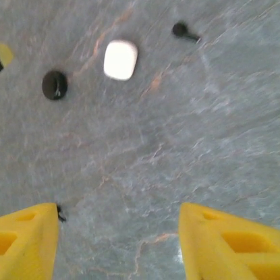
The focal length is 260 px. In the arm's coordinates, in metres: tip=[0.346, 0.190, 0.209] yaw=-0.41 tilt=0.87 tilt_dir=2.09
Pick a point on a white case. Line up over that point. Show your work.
White case: at (121, 59)
Going straight down, the gripper lands at: (265, 158)
Offset right in the picture: about -0.149 m
Offset up in the picture: about 0.107 m
Picture right, in the arm's axes = (cos(yaw), sin(yaw)) = (cos(-0.41), sin(-0.41)) = (0.917, -0.399)
Picture up, in the arm's axes = (-sin(yaw), cos(yaw)) = (0.399, 0.917)
Move = offset right * picture right + offset up * picture up = -0.149 * (0.917, -0.399) + 0.107 * (0.399, 0.917) = (-0.094, 0.158) m
New position = tip + move = (0.346, 0.190) + (-0.094, 0.158) = (0.252, 0.348) m
Distance to move = sqrt((-0.094)^2 + 0.158^2) = 0.184 m
Lined up before moving (within 0.02 m)? 0.184 >= 0.02, so no
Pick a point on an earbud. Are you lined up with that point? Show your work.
Earbud: at (185, 32)
Going straight down, the gripper lands at: (265, 158)
Offset right in the picture: about -0.070 m
Offset up in the picture: about 0.126 m
Picture right, in the arm's axes = (cos(yaw), sin(yaw)) = (cos(-0.41), sin(-0.41)) = (0.917, -0.399)
Picture up, in the arm's axes = (-sin(yaw), cos(yaw)) = (0.399, 0.917)
Move = offset right * picture right + offset up * picture up = -0.070 * (0.917, -0.399) + 0.126 * (0.399, 0.917) = (-0.014, 0.143) m
New position = tip + move = (0.346, 0.190) + (-0.014, 0.143) = (0.332, 0.333) m
Distance to move = sqrt((-0.014)^2 + 0.143^2) = 0.144 m
Lined up (within 0.02 m)? 0.144 >= 0.02, so no
